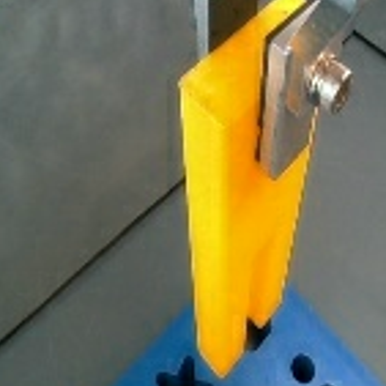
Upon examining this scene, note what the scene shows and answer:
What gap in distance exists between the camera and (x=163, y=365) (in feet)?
1.109

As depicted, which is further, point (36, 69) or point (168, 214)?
point (168, 214)

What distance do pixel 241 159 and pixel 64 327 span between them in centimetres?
32.4

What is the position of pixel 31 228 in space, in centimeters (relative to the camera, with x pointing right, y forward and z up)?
(-15.1, 41.4, -2.5)

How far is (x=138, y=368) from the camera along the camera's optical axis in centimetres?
33.8

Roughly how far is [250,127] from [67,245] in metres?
0.332

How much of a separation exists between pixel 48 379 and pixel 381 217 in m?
0.362

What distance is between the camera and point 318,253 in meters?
0.442

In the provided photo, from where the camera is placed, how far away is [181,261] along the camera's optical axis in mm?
444

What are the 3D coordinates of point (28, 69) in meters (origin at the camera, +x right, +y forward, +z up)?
(-0.151, 0.411, 0.086)

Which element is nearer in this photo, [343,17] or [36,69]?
[343,17]

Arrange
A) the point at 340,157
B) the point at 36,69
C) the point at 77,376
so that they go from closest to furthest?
the point at 77,376
the point at 36,69
the point at 340,157

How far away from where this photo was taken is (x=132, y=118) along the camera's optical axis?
1.509 ft

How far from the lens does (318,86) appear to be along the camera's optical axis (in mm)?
111

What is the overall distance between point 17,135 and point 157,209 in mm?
151

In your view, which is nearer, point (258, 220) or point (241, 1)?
point (241, 1)

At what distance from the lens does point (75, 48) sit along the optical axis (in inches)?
16.94

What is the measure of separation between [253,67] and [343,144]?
0.420 metres

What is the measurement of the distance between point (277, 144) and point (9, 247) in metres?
0.341

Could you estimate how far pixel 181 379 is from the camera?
1.138ft

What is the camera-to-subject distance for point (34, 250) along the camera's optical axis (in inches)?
16.34

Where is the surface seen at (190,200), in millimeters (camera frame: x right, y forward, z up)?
(-1, 163, -2)

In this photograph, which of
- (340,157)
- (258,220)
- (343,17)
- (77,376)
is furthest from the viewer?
(340,157)
